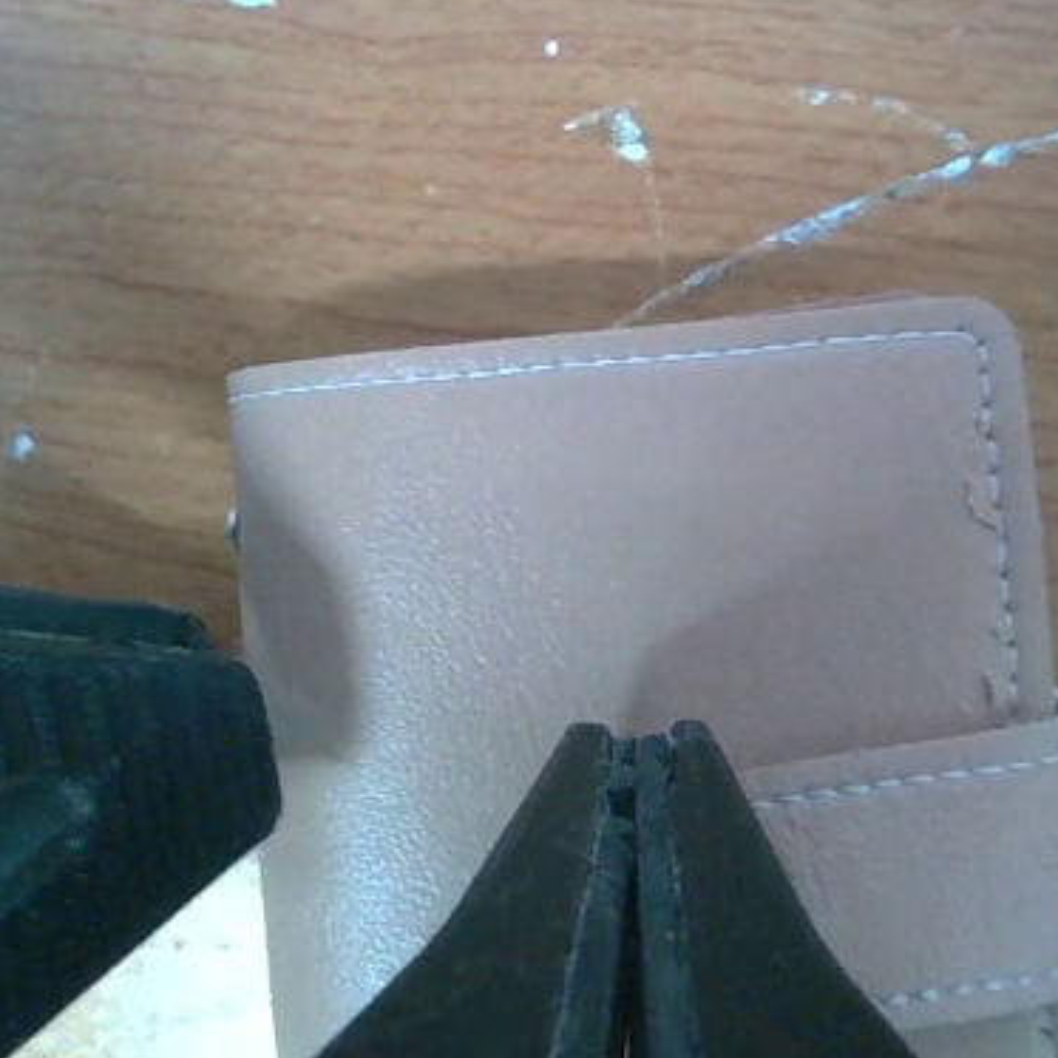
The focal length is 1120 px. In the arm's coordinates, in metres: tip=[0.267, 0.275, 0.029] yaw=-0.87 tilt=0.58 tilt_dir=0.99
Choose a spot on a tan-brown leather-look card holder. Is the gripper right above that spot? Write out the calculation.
Tan-brown leather-look card holder: pixel (761, 526)
Going straight down, the gripper lands at: (685, 721)
Error right in the picture ~ 0.010 m
Error up in the picture ~ 0.021 m
Picture right, in the arm's axes = (cos(yaw), sin(yaw)) = (cos(-0.87), sin(-0.87)) = (0.645, -0.764)
Picture up, in the arm's axes = (-sin(yaw), cos(yaw)) = (0.764, 0.645)
Move = error right * picture right + error up * picture up = 0.010 * (0.645, -0.764) + 0.021 * (0.764, 0.645) = (0.022, 0.006) m
New position = tip + move = (0.267, 0.275) + (0.022, 0.006) = (0.289, 0.281) m
Length of the move = sqrt(0.022**2 + 0.006**2) = 0.023 m
Lined up (within 0.02 m)? 0.023 >= 0.02, so no
